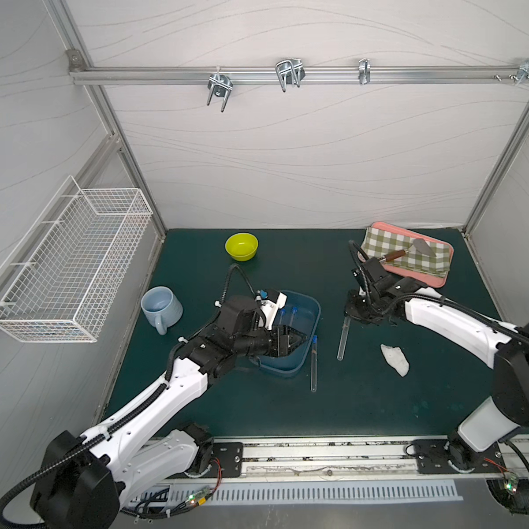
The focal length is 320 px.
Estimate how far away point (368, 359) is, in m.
0.905
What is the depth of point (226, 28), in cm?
76.6
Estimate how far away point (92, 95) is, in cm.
85.2
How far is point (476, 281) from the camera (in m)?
1.104
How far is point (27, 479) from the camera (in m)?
0.374
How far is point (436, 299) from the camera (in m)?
0.592
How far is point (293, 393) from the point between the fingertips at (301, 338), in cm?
19.6
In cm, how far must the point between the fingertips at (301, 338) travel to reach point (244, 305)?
20.6
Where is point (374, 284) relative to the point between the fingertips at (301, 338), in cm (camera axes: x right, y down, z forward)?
15.4, -13.3, -8.5
